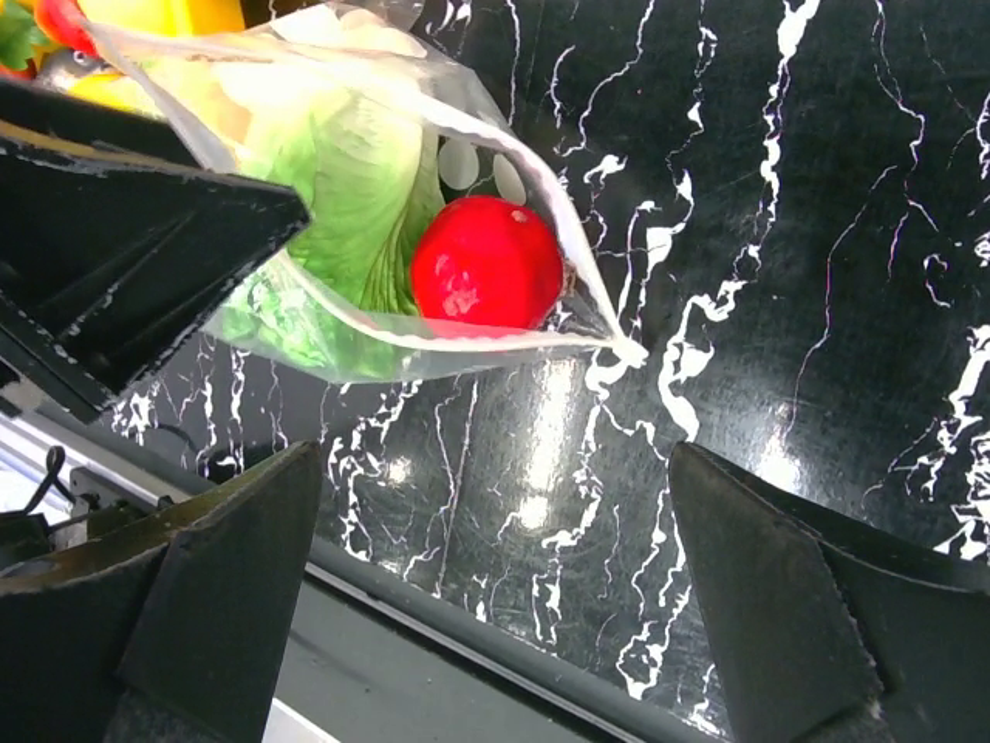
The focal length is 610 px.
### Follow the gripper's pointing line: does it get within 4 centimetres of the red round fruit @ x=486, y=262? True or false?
False

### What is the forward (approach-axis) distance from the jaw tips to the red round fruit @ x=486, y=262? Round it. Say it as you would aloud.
Fourteen centimetres

